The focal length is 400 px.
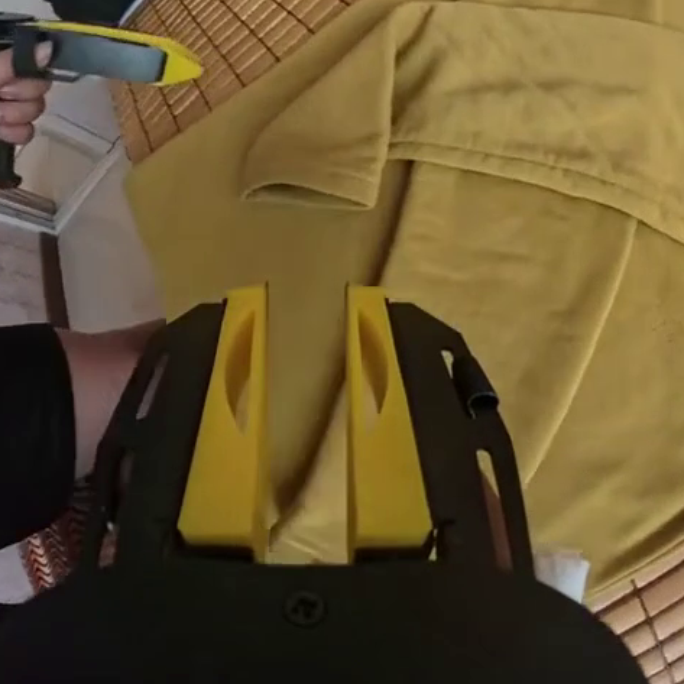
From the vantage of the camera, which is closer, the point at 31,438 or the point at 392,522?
the point at 392,522

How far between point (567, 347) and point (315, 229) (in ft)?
0.638

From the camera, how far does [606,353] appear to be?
0.716ft

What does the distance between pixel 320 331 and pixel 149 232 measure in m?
0.226

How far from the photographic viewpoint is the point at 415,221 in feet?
0.875

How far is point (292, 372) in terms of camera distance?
0.986 ft

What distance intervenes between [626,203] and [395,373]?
22.9 centimetres

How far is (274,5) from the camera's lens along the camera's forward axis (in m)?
0.335

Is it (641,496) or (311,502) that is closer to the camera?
(641,496)

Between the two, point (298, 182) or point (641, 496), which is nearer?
point (641, 496)

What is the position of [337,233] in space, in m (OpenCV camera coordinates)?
(-0.003, -0.079, 0.291)

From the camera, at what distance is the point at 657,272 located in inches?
8.10

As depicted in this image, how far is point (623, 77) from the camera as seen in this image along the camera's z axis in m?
0.208

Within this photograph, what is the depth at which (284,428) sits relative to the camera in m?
0.301

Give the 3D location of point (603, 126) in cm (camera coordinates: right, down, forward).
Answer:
(18.1, -13.7, 21.7)

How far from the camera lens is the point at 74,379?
1.131 feet

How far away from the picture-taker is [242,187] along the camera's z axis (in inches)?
13.02

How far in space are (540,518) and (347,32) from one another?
40.8 cm

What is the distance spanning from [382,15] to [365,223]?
20.2 centimetres

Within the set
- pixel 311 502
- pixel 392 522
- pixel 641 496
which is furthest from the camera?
pixel 311 502

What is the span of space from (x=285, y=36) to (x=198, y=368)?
38.8 centimetres

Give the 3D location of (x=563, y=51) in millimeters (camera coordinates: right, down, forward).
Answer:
(169, -205, 224)

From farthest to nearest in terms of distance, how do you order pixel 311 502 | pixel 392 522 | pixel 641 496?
pixel 311 502, pixel 641 496, pixel 392 522
